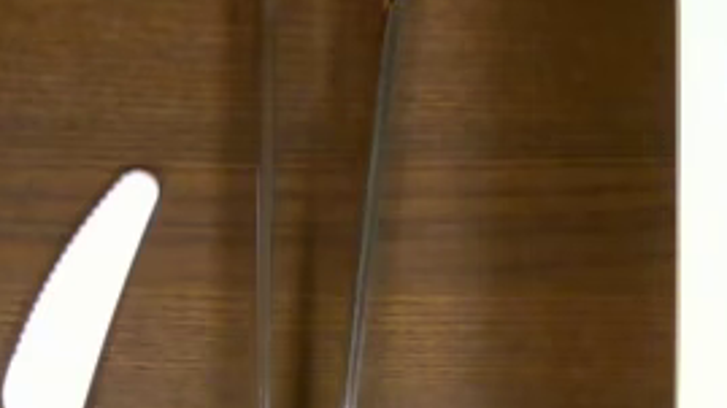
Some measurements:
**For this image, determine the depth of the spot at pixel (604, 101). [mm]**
approximately 250 millimeters

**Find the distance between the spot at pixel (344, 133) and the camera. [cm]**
approximately 24.6 centimeters

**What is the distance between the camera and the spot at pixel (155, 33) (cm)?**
approximately 23.9 centimeters

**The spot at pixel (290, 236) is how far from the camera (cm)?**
approximately 24.8 centimeters

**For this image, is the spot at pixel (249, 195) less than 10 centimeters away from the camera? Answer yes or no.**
no

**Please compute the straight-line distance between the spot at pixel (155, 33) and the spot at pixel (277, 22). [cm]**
approximately 3.3 centimeters

